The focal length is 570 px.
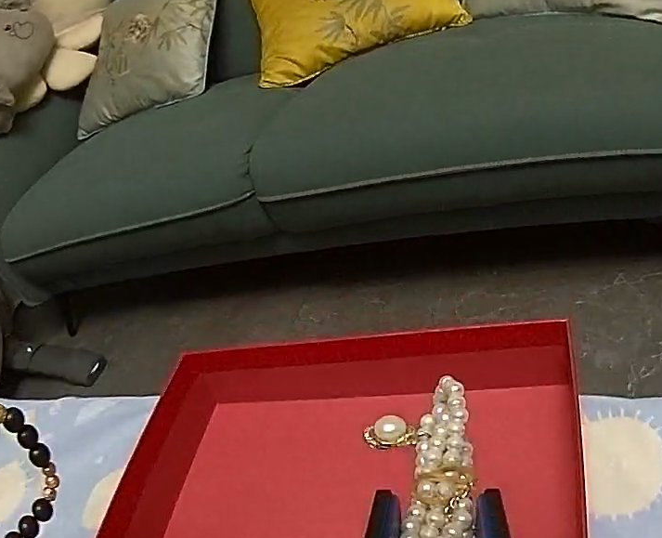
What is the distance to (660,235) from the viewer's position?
94.9 cm

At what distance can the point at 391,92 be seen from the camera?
84.8 cm

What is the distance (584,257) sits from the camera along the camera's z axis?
96.9cm

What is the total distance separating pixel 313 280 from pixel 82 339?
0.646m

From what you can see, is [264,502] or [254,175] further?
[254,175]

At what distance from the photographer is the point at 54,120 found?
1341 millimetres

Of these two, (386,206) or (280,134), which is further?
(280,134)

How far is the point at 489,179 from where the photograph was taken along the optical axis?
741 millimetres

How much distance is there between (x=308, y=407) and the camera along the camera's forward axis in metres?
0.351

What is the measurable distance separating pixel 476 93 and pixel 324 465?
61.1cm

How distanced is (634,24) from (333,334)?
2.531ft

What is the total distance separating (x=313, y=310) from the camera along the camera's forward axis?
1120mm

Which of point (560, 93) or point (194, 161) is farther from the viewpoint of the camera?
point (194, 161)

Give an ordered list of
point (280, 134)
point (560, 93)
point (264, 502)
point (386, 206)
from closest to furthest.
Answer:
point (264, 502)
point (560, 93)
point (386, 206)
point (280, 134)

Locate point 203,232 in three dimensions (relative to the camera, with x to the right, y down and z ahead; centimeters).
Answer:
(-21.6, -6.4, 95.4)

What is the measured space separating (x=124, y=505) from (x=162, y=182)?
0.750 meters

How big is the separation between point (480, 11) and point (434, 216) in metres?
0.501

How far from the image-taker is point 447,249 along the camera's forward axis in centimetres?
113.0

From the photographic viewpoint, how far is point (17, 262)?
1.170m

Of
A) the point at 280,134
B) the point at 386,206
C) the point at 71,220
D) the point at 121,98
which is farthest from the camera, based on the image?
the point at 121,98

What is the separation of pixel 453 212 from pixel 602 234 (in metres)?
0.390

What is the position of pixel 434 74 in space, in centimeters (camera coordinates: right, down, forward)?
(14.8, -30.4, 84.5)

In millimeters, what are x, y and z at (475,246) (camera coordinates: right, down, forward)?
(283, -47, 1104)
